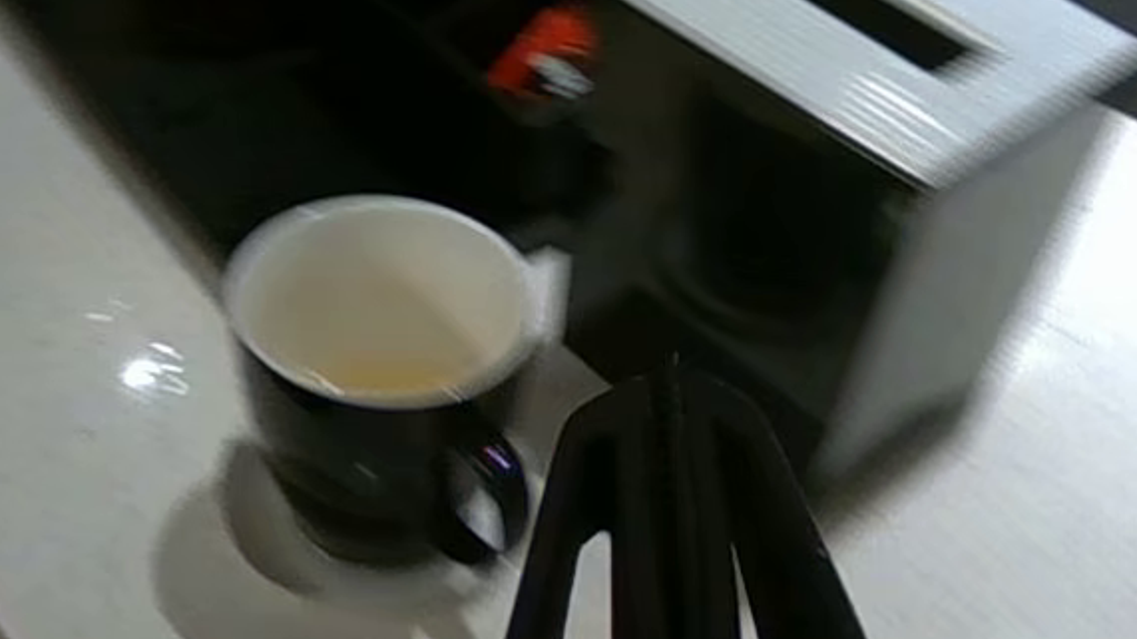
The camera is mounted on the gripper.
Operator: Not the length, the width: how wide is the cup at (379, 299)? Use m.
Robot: 0.080 meters
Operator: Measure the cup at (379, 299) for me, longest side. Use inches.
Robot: 4.7 inches
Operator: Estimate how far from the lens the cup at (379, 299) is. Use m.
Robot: 0.412 meters
